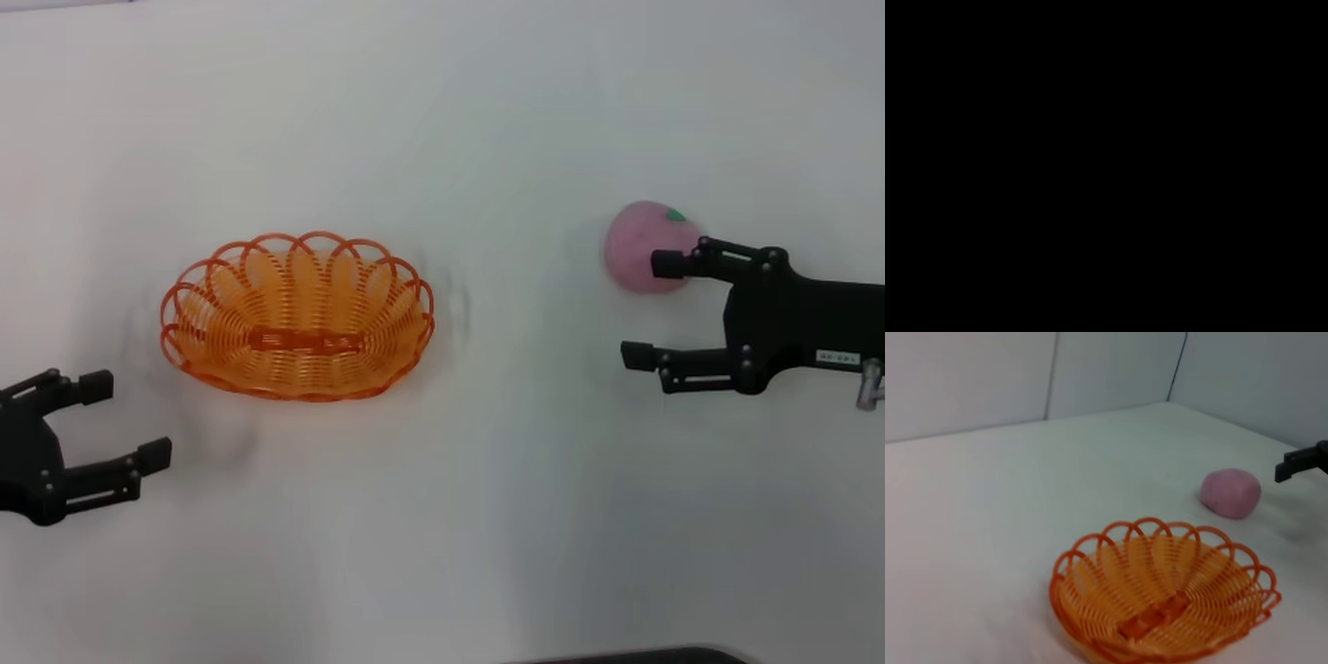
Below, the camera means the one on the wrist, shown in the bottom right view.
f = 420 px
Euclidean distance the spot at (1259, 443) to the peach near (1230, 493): 368 mm
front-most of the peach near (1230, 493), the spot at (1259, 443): the peach near (1230, 493)
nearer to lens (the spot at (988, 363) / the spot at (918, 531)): the spot at (918, 531)
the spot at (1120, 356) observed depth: 701 mm
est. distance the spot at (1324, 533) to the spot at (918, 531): 429 mm
